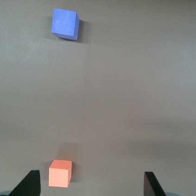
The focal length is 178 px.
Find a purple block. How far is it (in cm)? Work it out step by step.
Location: (65, 24)
Opposite edges: (63, 38), (67, 10)
Span in pixels = sqrt((67 - 63)^2 + (38 - 10)^2) = 28 px
Actual span: about 7.4 cm
Distance from the camera = focal length * actual span / span in pixels = 178 * 7.4 / 28 = 47.0 cm
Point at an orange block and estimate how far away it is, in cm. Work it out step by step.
Location: (59, 173)
Opposite edges: (59, 187), (61, 160)
Span in pixels = sqrt((61 - 59)^2 + (187 - 160)^2) = 27 px
Actual span: about 8.3 cm
Distance from the camera = focal length * actual span / span in pixels = 178 * 8.3 / 27 = 54.7 cm
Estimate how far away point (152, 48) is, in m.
0.532
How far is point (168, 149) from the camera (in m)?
0.594
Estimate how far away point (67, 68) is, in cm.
54.2
